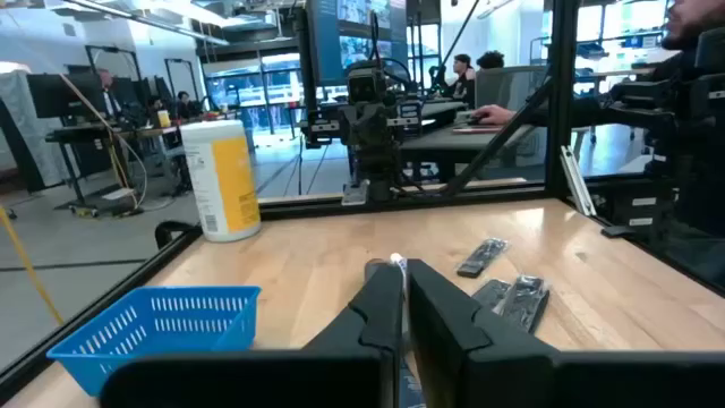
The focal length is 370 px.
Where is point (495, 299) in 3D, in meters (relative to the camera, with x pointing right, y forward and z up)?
(0.150, 0.422, -0.106)

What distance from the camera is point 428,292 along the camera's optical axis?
0.271 feet

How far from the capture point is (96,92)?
3854 millimetres

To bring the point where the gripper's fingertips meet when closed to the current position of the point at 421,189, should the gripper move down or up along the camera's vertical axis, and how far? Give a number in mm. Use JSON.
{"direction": "up", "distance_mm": 57}

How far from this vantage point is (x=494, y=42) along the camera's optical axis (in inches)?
159.68

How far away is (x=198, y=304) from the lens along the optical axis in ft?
1.31

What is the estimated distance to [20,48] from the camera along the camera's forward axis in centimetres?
398.3

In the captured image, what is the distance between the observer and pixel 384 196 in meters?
0.76

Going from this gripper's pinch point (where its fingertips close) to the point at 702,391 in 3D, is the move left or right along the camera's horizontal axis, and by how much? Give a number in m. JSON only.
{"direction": "right", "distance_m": 0.023}

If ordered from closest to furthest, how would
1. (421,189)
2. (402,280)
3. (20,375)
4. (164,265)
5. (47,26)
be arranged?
(402,280), (20,375), (164,265), (421,189), (47,26)

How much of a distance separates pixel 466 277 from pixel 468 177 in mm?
307

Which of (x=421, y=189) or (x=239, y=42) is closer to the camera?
(x=421, y=189)

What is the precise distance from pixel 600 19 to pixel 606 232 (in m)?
4.38

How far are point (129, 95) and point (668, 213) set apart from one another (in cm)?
482.8

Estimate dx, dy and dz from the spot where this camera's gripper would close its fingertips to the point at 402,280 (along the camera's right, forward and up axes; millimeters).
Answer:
(-1, -16, 1)

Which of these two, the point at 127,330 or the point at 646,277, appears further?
the point at 646,277

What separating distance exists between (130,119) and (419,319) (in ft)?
15.66

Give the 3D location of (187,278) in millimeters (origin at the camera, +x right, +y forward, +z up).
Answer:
(-270, 553, -106)

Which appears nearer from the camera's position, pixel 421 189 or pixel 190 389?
pixel 190 389

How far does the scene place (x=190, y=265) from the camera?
59.1 centimetres

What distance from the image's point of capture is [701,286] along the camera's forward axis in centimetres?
40.6

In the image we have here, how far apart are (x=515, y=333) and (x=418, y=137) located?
3.890 feet

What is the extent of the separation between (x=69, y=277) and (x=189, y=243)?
271.4 centimetres

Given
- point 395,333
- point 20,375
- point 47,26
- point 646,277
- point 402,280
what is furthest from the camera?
point 47,26

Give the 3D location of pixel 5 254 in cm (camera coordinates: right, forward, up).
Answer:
(-316.5, 319.0, -40.8)

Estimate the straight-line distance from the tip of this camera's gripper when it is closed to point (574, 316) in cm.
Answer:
35.4

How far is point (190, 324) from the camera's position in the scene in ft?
1.32
